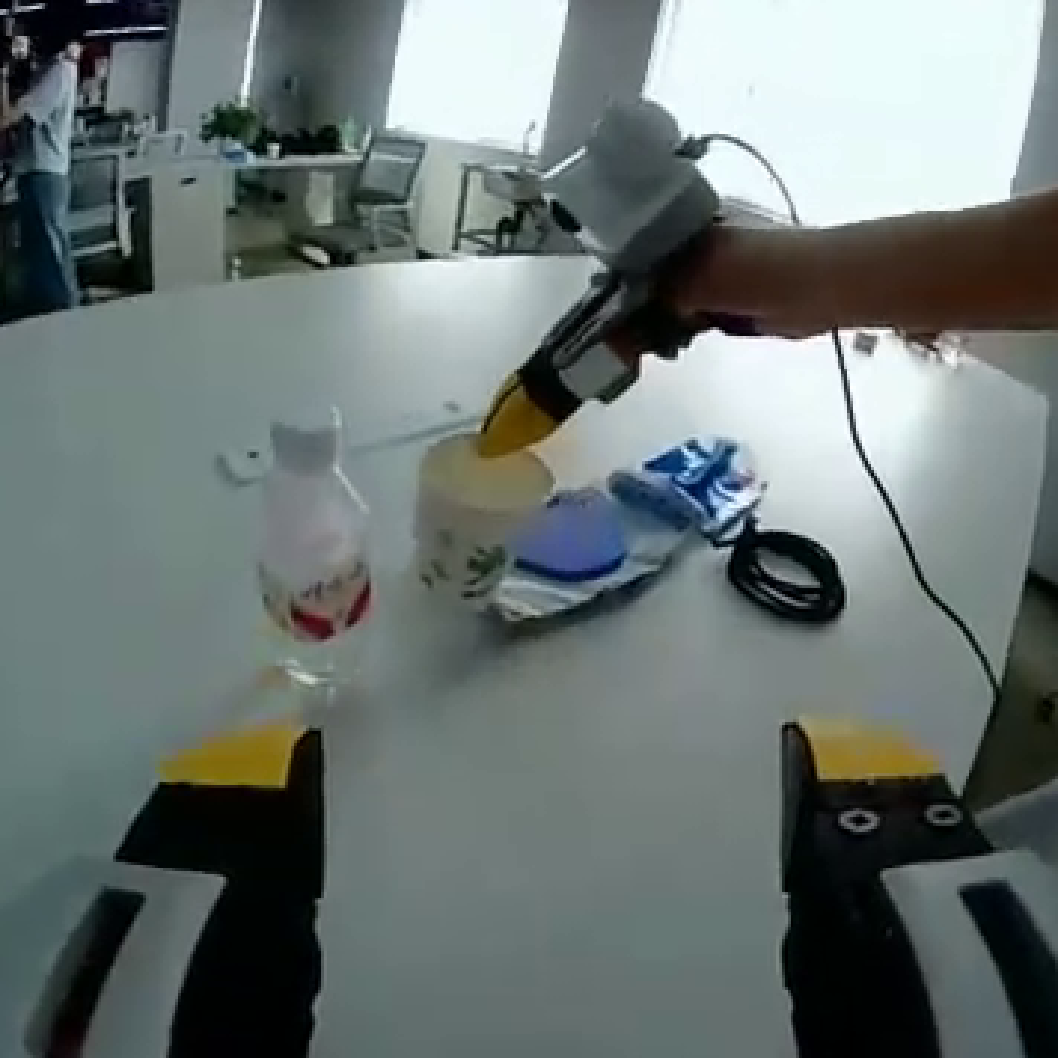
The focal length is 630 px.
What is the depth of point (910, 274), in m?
0.249
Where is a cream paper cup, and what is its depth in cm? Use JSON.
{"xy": [465, 530], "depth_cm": 30.4}
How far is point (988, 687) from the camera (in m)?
0.411
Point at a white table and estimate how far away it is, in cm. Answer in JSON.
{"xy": [31, 554], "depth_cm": 35.5}
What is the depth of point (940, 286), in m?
0.245
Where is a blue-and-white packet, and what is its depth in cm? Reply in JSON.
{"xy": [607, 545], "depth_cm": 49.1}
